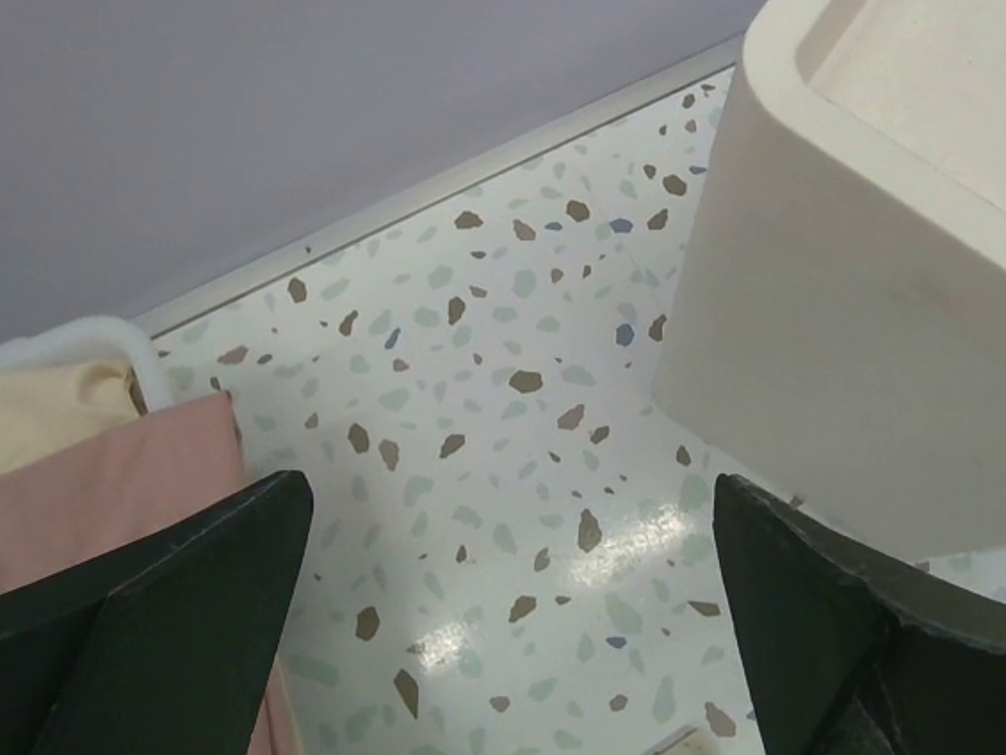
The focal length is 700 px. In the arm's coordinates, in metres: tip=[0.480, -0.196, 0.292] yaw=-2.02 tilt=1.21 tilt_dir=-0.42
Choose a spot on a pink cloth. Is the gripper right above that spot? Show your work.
Pink cloth: at (102, 494)
Where the gripper would land: (572, 581)
Offset right in the image ≈ -0.210 m
Offset up in the image ≈ 0.032 m
Image right, in the arm's axes = (cos(yaw), sin(yaw)) = (cos(-2.02), sin(-2.02)) = (-0.434, -0.901)
Image up, in the arm's axes = (-sin(yaw), cos(yaw)) = (0.901, -0.434)
Move = offset right * image right + offset up * image up = -0.210 * (-0.434, -0.901) + 0.032 * (0.901, -0.434) = (0.120, 0.175) m
New position = tip + move = (0.480, -0.196) + (0.120, 0.175) = (0.600, -0.021) m
Length of the move = sqrt(0.120^2 + 0.175^2) = 0.212 m
Lined up (within 0.02 m)? 0.212 >= 0.02, so no
